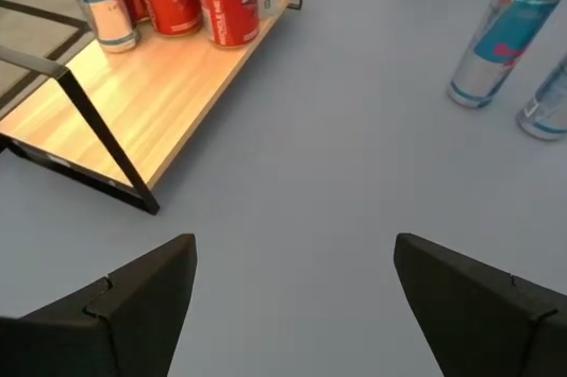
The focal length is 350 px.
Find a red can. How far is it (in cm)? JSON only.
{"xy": [231, 10], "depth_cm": 37.2}
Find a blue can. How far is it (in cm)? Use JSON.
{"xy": [519, 12], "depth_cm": 31.7}
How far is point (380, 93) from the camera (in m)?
0.424
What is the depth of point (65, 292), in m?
0.304
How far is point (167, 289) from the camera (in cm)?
8.2
